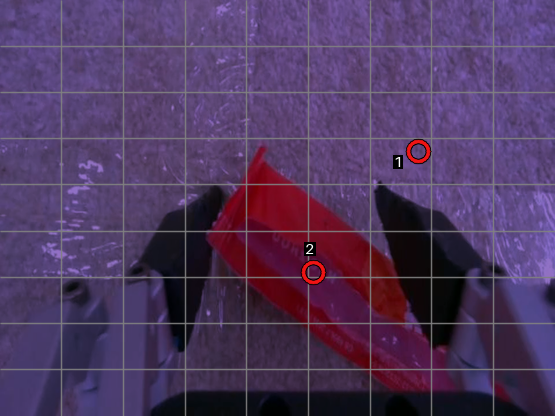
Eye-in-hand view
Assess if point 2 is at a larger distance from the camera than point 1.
no

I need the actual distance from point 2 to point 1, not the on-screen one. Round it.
My estimate is 0.08 m.

